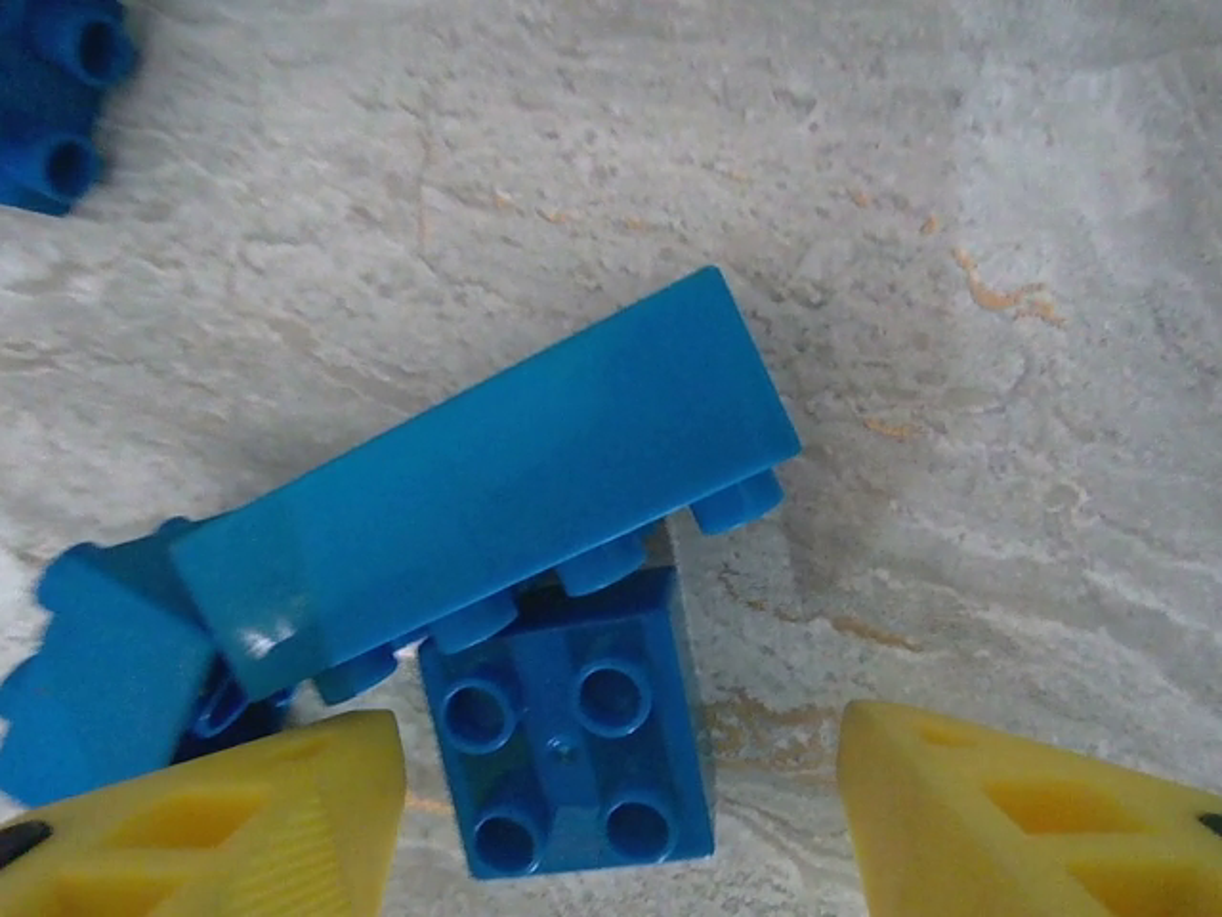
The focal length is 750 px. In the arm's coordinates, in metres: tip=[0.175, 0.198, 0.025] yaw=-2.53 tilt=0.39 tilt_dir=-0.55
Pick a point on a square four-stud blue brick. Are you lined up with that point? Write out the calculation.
Square four-stud blue brick: at (571, 755)
Spot straight below the gripper: (622, 741)
Gap right in the picture ≈ -0.005 m
Gap up in the picture ≈ 0.000 m
Picture right, in the arm's axes = (cos(yaw), sin(yaw)) = (cos(-2.53), sin(-2.53)) = (-0.819, -0.574)
Picture up, in the arm's axes = (-sin(yaw), cos(yaw)) = (0.574, -0.819)
Move = gap right × picture right + gap up × picture up = -0.005 × (-0.819, -0.574) + 0.000 × (0.574, -0.819) = (0.004, 0.003) m
New position = tip + move = (0.175, 0.198) + (0.004, 0.003) = (0.179, 0.201) m
Length of the move = √(0.004² + 0.003²) = 0.005 m
Lined up (within 0.02 m)? 0.005 < 0.02, so yes
